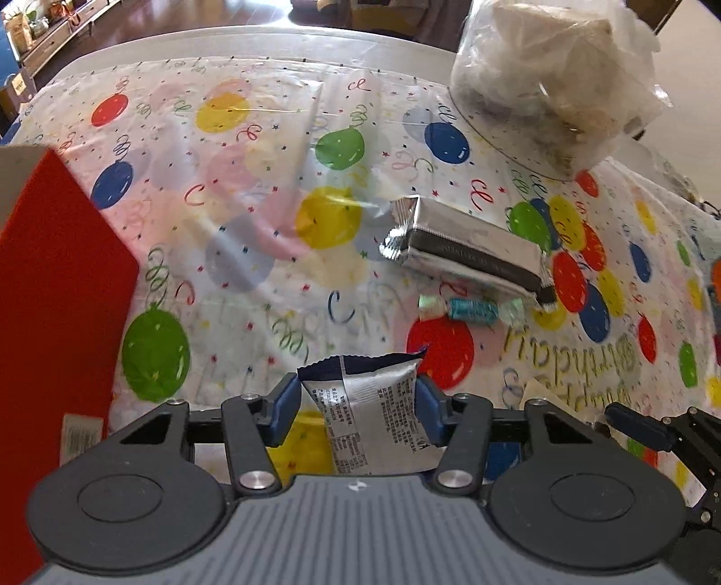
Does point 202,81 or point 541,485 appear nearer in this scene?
point 541,485

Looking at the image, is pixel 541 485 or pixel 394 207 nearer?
pixel 541 485

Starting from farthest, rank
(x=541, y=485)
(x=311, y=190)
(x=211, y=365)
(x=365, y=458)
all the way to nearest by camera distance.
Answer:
(x=311, y=190) > (x=211, y=365) > (x=365, y=458) > (x=541, y=485)

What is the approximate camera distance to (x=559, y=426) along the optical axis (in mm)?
77

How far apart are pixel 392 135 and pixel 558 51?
6.11 inches

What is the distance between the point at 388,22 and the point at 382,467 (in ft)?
5.989

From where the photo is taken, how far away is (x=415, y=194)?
0.229m

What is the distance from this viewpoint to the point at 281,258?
19.3 centimetres

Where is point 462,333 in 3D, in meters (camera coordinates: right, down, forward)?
(0.064, 0.020, 0.198)

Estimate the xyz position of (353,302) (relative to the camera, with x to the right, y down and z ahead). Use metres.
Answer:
(-0.002, 0.001, 0.192)

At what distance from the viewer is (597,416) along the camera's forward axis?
191mm

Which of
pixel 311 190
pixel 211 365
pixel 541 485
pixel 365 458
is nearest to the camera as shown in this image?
pixel 541 485

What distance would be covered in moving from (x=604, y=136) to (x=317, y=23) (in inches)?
82.54

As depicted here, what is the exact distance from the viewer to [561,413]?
8.1 cm

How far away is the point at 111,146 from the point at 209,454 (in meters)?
0.246

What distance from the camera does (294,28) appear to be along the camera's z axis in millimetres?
299

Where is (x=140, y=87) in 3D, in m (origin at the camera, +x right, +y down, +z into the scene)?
(-0.211, -0.209, 0.230)

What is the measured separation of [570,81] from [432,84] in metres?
0.150

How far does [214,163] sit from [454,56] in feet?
1.069

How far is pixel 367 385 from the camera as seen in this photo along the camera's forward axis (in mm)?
141

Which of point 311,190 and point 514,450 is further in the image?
point 311,190

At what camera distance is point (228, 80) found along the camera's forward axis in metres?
0.245

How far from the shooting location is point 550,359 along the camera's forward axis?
20.4 cm
